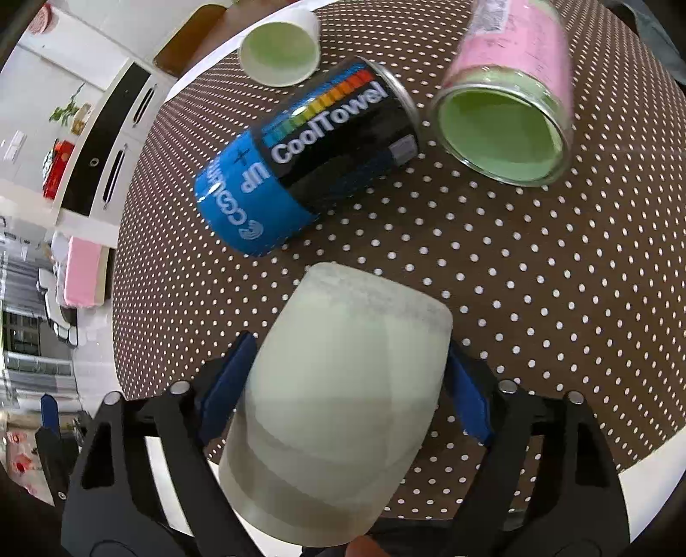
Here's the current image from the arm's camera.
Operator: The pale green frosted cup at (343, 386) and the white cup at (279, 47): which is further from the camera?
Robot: The white cup lies farther out.
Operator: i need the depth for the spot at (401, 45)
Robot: 169 millimeters.
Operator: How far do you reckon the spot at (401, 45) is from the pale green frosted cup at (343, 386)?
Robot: Around 253 millimeters, point to point.
